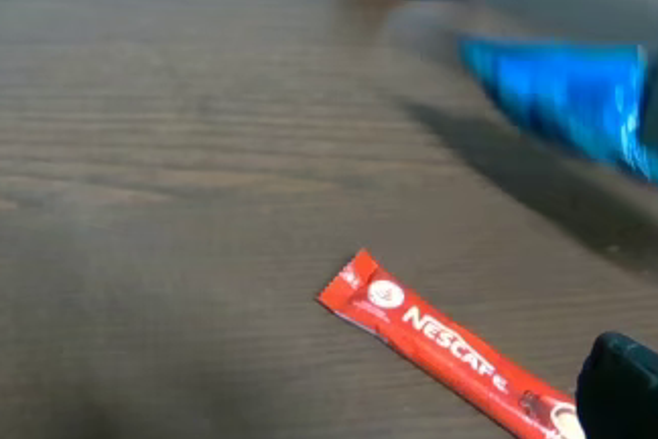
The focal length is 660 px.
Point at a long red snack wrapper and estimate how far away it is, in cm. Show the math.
Location: (368, 297)
Opposite edges: (461, 396), (494, 349)
Apparent span = sqrt((494 - 461)^2 + (396 - 349)^2) = 57 px
True span ≈ 2.4 cm
Distance = focal length * true span / apparent span = 660 * 2.4 / 57 = 27.8 cm
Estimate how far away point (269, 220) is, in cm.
32.3
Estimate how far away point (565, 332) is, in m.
0.290
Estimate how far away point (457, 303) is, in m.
0.295
